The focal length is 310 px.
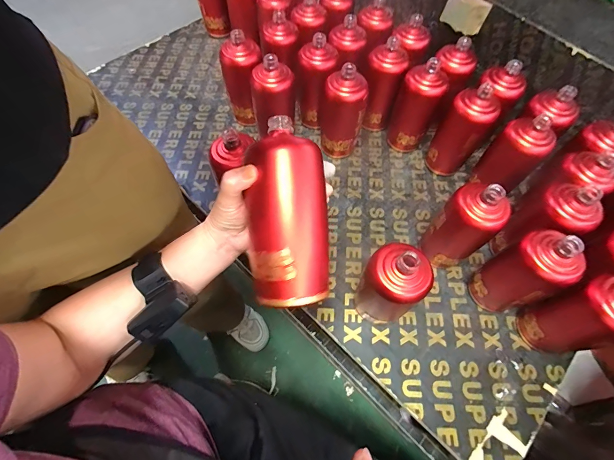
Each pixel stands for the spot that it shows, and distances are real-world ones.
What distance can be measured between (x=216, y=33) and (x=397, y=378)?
94.9 centimetres

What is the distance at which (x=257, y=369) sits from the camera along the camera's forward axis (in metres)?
0.94

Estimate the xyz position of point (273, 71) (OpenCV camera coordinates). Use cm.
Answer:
(-6.0, -28.3, 55.2)

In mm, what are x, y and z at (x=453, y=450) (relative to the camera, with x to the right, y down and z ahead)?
(207, 312, 440)

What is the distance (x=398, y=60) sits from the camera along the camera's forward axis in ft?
1.96

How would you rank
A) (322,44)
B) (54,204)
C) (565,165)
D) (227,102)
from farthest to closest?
(227,102), (322,44), (565,165), (54,204)

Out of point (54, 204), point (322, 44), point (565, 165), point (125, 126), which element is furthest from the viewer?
point (322, 44)

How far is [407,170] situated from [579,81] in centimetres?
52.0

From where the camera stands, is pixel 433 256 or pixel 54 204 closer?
pixel 54 204

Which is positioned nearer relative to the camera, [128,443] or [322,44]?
[128,443]

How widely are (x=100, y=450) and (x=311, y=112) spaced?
0.64 meters

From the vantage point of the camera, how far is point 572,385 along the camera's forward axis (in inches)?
27.70

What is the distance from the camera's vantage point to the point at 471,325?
20.43 inches

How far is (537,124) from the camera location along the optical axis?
49.6 centimetres

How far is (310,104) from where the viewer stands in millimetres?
690

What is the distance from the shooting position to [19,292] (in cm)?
29.2

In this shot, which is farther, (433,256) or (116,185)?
(433,256)

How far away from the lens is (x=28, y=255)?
0.26m

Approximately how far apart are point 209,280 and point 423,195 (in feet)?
1.54

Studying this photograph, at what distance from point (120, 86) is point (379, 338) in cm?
84.0

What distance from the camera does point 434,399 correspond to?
467 millimetres

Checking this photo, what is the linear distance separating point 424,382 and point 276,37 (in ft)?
2.27

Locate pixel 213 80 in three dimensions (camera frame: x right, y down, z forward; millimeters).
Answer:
(-243, -388, 801)
